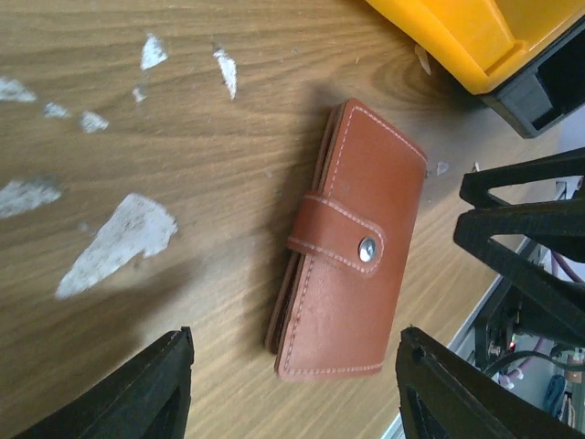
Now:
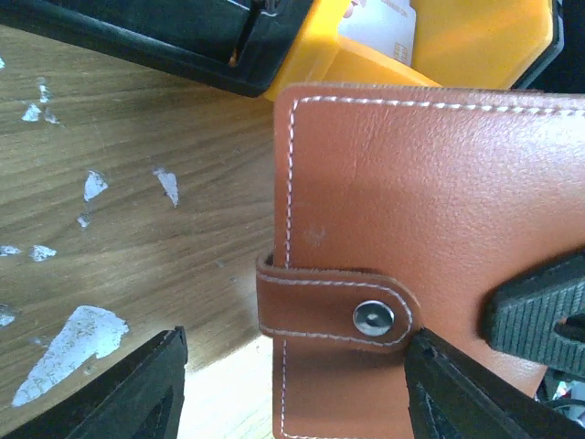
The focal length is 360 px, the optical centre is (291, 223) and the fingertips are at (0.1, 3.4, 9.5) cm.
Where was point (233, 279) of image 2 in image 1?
[279, 192]
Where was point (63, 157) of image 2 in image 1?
[121, 8]
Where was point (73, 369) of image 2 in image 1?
[120, 265]
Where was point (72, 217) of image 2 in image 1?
[127, 86]
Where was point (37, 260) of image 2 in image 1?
[87, 130]
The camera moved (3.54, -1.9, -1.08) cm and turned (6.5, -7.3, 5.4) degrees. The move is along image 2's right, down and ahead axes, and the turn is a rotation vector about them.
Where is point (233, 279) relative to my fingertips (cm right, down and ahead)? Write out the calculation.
Same point in image 1: (279, 192)
Lens distortion: small
Corrected for the turn = (279, 192) rotated by (-6.5, 7.3, -5.4) degrees = (324, 232)
Disparity in x = 324 - 233 = 91 px
Pixels from centre = 324 - 291 = 33 px
Depth = (focal length · move right - pixels from centre · move ahead) / disparity = (360 · 3.54 - 33 · (-1.08)) / 91 = (1274.4 - (-35.64)) / 91 = 1310.04 / 91 = 14.4 cm
Right of the camera = (x - centre x) · depth / focal length = (233 - 291) · 14.4 / 360 = -2.3 cm
Down from the camera = (y - centre y) · depth / focal length = (279 - 223) · 14.4 / 360 = 2.2 cm
Offset = (right, down, depth) - fingertips = (-2.3, 2.2, 14.4) - (0.1, 3.4, 9.5) = (-2.4, -1.2, 4.9) cm
If I closed now, would that point be between the fingertips? no
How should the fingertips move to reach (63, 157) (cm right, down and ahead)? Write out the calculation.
Same point in image 1: (121, 8)
Lens distortion: small
Corrected for the turn = (121, 8) rotated by (-6.5, 7.3, -5.4) degrees = (166, 82)
Disparity in x = 166 - 63 = 103 px
Pixels from centre = 166 - 291 = -125 px
Depth = (focal length · move right - pixels from centre · move ahead) / disparity = (360 · 3.54 - (-125) · (-1.08)) / 103 = (1274.4 - 135) / 103 = 1139.4 / 103 = 11.1 cm
Right of the camera = (x - centre x) · depth / focal length = (63 - 291) · 11.1 / 360 = -7.0 cm
Down from the camera = (y - centre y) · depth / focal length = (157 - 223) · 11.1 / 360 = -2.0 cm
Offset = (right, down, depth) - fingertips = (-7.0, -2.0, 11.1) - (0.1, 3.4, 9.5) = (-7.1, -5.4, 1.6) cm
If I closed now, would that point be between the fingertips? no
